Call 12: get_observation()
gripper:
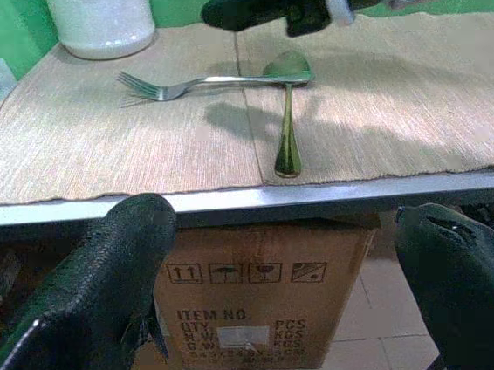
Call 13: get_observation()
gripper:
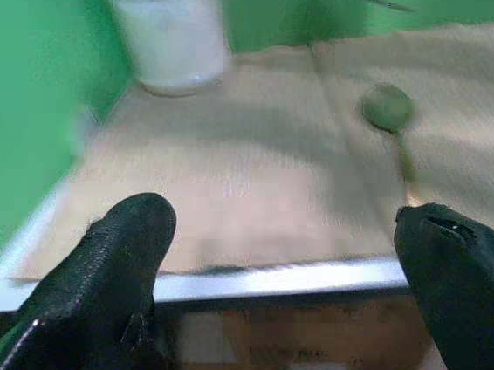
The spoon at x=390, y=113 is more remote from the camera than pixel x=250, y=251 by 74 mm.
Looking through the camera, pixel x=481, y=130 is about 290 mm away.
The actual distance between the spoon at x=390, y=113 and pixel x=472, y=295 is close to 268 mm.
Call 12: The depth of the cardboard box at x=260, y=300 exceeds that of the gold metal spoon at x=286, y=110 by 260 mm.
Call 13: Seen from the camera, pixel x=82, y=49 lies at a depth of 339 mm.
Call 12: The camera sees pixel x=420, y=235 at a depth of 85 mm.
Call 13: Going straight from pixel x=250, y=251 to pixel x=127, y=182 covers 129 mm.
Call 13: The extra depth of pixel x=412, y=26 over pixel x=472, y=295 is 366 mm.
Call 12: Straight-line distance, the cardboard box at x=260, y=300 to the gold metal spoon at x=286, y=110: 365 mm.
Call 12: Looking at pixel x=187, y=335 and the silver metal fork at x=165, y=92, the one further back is pixel x=187, y=335.
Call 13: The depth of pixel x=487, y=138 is 282 mm.
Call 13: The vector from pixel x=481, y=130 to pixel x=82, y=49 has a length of 367 mm.
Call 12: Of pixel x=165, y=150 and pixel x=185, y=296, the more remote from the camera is pixel x=185, y=296.
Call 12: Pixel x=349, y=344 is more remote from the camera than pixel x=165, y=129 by 514 mm.
